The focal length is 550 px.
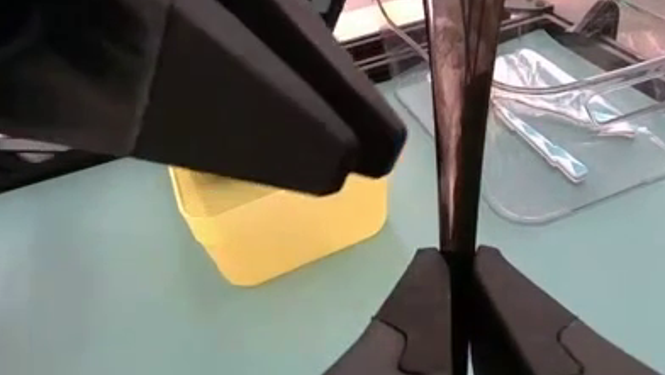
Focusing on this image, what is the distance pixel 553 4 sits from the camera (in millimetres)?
553

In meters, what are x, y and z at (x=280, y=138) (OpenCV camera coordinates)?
(-0.008, -0.008, 0.094)

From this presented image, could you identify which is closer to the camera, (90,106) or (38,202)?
(90,106)

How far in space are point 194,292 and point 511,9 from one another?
422 millimetres

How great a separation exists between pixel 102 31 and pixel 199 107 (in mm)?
20

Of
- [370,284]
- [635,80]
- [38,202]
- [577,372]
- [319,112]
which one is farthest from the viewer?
[38,202]

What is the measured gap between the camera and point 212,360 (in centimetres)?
31.5

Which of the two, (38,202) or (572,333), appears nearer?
(572,333)

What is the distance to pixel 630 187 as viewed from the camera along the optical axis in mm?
354

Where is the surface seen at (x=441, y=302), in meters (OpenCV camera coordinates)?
(0.016, 0.017, 0.079)

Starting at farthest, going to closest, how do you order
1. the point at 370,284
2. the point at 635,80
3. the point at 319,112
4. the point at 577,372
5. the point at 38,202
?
the point at 38,202, the point at 370,284, the point at 635,80, the point at 319,112, the point at 577,372

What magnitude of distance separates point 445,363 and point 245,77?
0.056 meters

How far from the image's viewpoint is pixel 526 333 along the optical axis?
0.070 meters

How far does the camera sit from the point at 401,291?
8.7 cm

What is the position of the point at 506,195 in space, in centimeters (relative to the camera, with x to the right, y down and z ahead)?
(12.1, 0.6, 37.1)

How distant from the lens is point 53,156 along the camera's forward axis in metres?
0.486

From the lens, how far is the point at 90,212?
446 mm

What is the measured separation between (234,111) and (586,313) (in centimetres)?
25.9

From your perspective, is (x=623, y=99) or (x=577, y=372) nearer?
(x=577, y=372)

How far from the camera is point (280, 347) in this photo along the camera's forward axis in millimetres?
312

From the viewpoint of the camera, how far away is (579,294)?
29.7 cm

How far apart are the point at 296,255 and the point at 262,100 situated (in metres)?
0.261

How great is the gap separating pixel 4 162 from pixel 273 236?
27.3 centimetres
